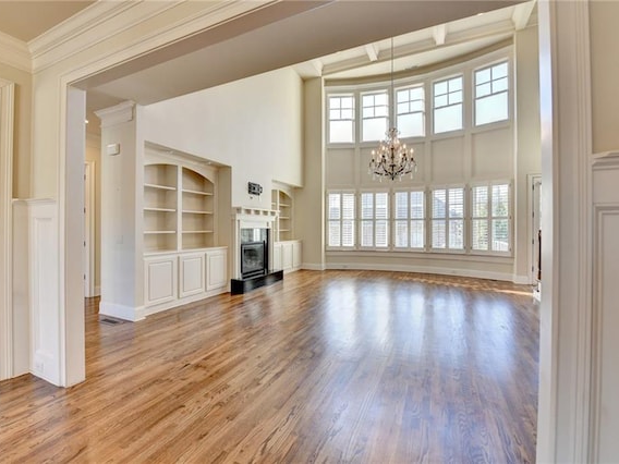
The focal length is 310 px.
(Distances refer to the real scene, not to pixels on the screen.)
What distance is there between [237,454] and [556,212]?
1.91 metres

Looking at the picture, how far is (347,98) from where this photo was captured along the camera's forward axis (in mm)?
9519

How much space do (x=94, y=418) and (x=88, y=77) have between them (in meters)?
2.47

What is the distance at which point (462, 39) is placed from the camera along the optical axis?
739cm

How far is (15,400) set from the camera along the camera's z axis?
231 centimetres

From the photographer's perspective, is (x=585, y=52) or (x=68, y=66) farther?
(x=68, y=66)

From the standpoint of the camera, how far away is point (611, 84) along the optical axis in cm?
100

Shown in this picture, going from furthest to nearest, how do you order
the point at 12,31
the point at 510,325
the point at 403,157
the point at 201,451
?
the point at 403,157 → the point at 510,325 → the point at 12,31 → the point at 201,451

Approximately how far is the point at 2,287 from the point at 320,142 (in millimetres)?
7980

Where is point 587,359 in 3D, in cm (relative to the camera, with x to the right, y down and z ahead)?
(93, 43, 103)

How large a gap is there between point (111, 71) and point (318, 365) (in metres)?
2.93

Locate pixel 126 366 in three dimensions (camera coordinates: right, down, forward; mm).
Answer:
(-1656, 1221, 2865)

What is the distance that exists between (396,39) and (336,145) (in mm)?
3114

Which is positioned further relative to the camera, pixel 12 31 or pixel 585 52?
pixel 12 31

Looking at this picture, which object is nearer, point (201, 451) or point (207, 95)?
point (201, 451)

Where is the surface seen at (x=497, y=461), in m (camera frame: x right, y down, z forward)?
(1.01, 1.23, 1.66)

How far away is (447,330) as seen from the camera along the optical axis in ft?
12.5

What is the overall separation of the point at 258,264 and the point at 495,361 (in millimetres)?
4911

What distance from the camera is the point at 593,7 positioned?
1.02 m

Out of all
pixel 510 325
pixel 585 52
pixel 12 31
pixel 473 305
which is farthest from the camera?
pixel 473 305

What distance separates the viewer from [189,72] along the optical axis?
3.44m

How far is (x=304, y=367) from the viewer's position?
2.82 m

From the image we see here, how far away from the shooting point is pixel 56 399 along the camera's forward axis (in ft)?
7.60
